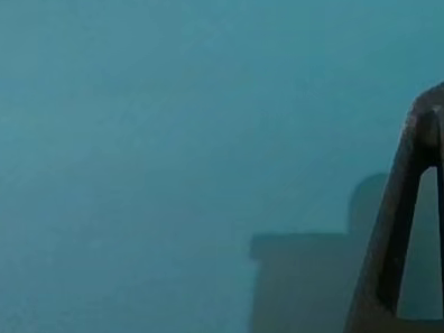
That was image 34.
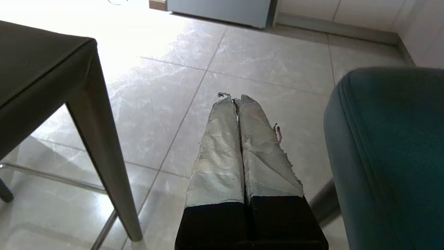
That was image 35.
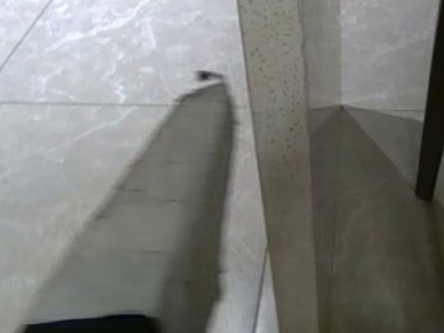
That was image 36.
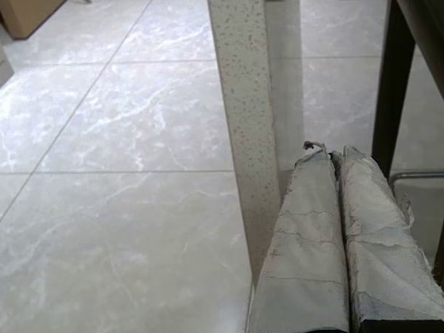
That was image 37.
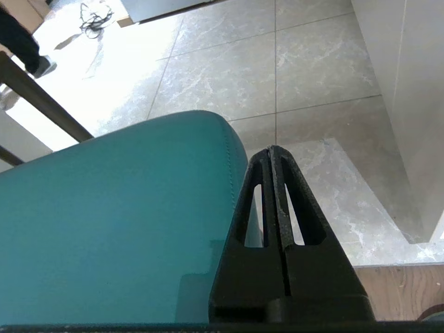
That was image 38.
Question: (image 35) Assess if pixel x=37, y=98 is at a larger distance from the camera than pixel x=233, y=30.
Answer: nope

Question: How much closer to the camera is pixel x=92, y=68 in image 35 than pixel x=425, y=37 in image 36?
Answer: 97.2 cm

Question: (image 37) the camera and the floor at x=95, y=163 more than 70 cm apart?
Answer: yep

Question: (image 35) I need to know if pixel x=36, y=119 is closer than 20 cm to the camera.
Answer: nope

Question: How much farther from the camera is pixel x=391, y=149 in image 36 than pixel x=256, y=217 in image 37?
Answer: 59.5 cm

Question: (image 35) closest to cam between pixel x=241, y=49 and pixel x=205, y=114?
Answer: pixel x=205, y=114

